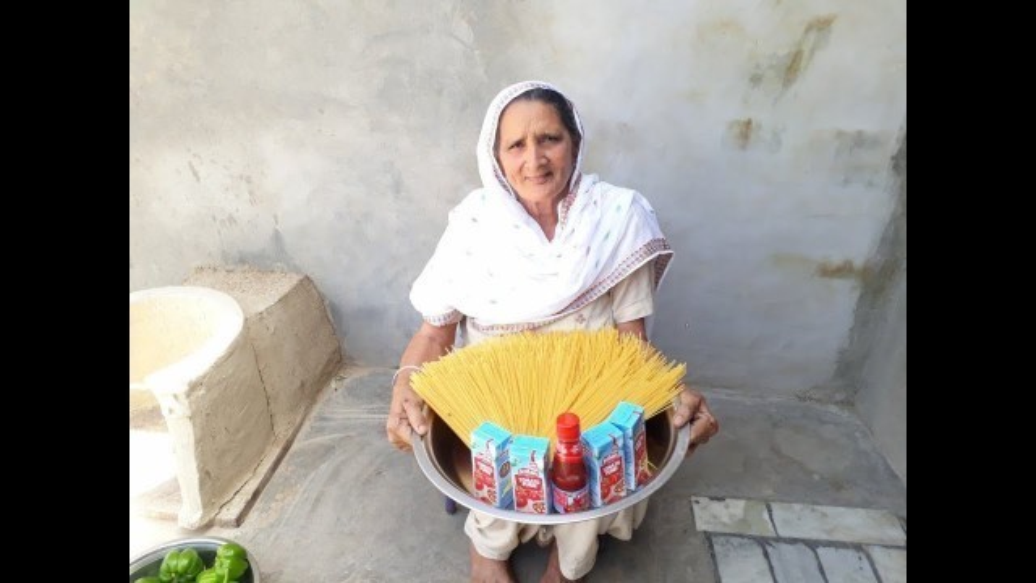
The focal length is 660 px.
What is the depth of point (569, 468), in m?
1.358
